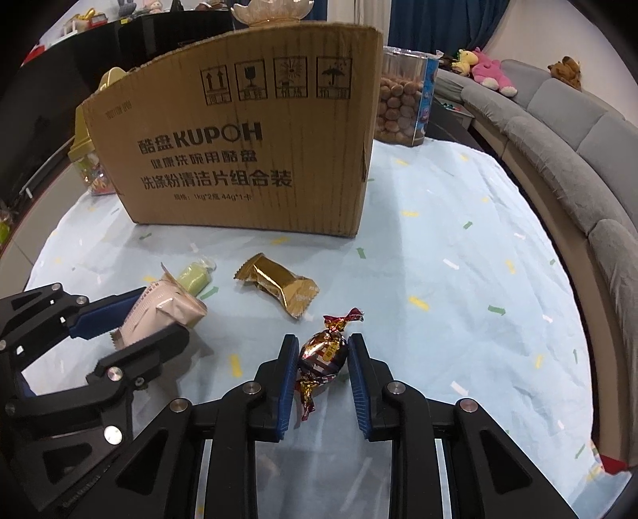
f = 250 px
The camera's distance to the cardboard box at x=239, y=160 comes out to 0.139 metres.
The distance from the camera to the tabletop at x=459, y=240 minus the distance to the gold packet at x=279, y=286 comes out to 0.041 metres.
The depth of the small green sweet at x=195, y=276 exceeds that of point x=179, y=299 by 0.054 metres.
Straight-line distance, point x=390, y=85 to the tabletop at x=459, y=240: 0.221 metres.
From the look of it, point x=346, y=467 is 0.100 metres from the camera.
Measured from the camera, point x=390, y=85 is 0.239 metres away.
